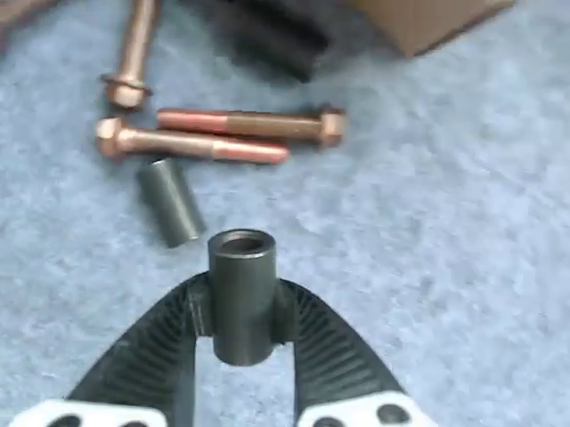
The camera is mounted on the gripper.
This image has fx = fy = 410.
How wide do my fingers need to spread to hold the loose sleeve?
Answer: 1.8 cm
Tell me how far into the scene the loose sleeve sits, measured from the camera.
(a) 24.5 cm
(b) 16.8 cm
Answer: b
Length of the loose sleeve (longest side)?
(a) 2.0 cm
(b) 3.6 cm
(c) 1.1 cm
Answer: b
